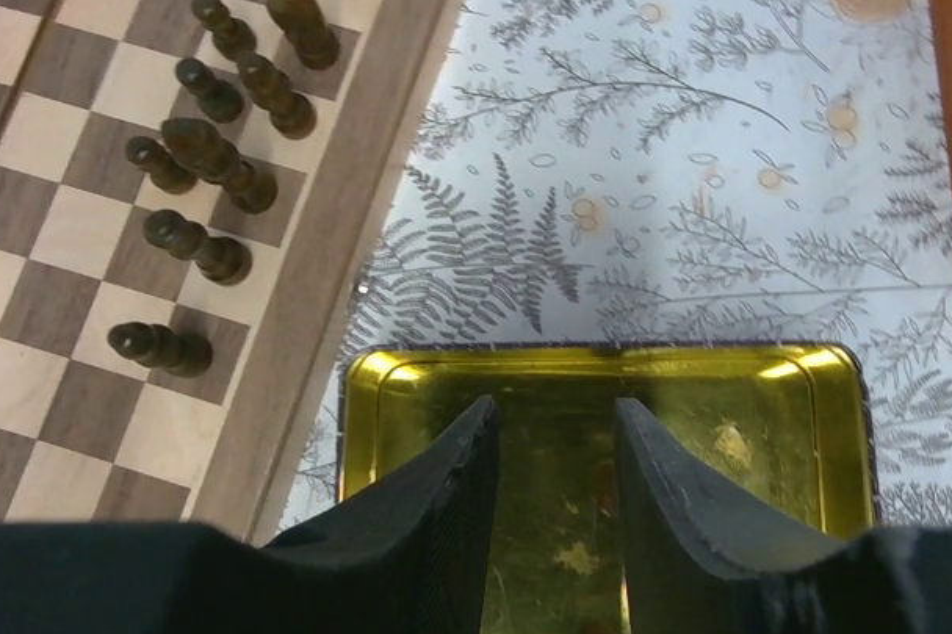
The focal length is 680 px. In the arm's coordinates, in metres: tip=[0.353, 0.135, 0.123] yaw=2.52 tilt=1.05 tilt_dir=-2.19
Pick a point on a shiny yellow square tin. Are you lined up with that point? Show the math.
Shiny yellow square tin: pixel (760, 403)
Spot straight below the gripper: (564, 431)
Gap right in the image ≈ 0.077 m
Gap up in the image ≈ 0.010 m
Image right, in the arm's axes = (cos(yaw), sin(yaw)) = (cos(2.52), sin(2.52)) = (-0.813, 0.582)
Image up, in the arm's axes = (-sin(yaw), cos(yaw)) = (-0.582, -0.813)
Move = gap right × image right + gap up × image up = 0.077 × (-0.813, 0.582) + 0.010 × (-0.582, -0.813) = (-0.068, 0.037) m
New position = tip + move = (0.353, 0.135) + (-0.068, 0.037) = (0.285, 0.172) m
Distance to move = √((-0.068)² + 0.037²) = 0.077 m
Lined up (within 0.02 m)? 0.077 ≥ 0.02, so no
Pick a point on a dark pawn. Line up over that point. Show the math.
Dark pawn: pixel (146, 343)
Spot straight below the gripper: (564, 431)
Gap right in the image ≈ -0.130 m
Gap up in the image ≈ 0.026 m
Image right, in the arm's axes = (cos(yaw), sin(yaw)) = (cos(2.52), sin(2.52)) = (-0.813, 0.582)
Image up, in the arm's axes = (-sin(yaw), cos(yaw)) = (-0.582, -0.813)
Move = gap right × image right + gap up × image up = -0.130 × (-0.813, 0.582) + 0.026 × (-0.582, -0.813) = (0.091, -0.097) m
New position = tip + move = (0.353, 0.135) + (0.091, -0.097) = (0.444, 0.038) m
Distance to move = √(0.091² + (-0.097)²) = 0.133 m
Already lined up (within 0.02 m)? 0.133 ≥ 0.02, so no
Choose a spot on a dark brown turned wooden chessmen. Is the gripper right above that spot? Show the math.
Dark brown turned wooden chessmen: pixel (265, 82)
Spot straight below the gripper: (564, 431)
Gap right in the image ≈ -0.099 m
Gap up in the image ≈ 0.116 m
Image right, in the arm's axes = (cos(yaw), sin(yaw)) = (cos(2.52), sin(2.52)) = (-0.813, 0.582)
Image up, in the arm's axes = (-sin(yaw), cos(yaw)) = (-0.582, -0.813)
Move = gap right × image right + gap up × image up = -0.099 × (-0.813, 0.582) + 0.116 × (-0.582, -0.813) = (0.013, -0.152) m
New position = tip + move = (0.353, 0.135) + (0.013, -0.152) = (0.366, -0.017) m
Distance to move = √(0.013² + (-0.152)²) = 0.153 m
Lined up (within 0.02 m)? 0.153 ≥ 0.02, so no
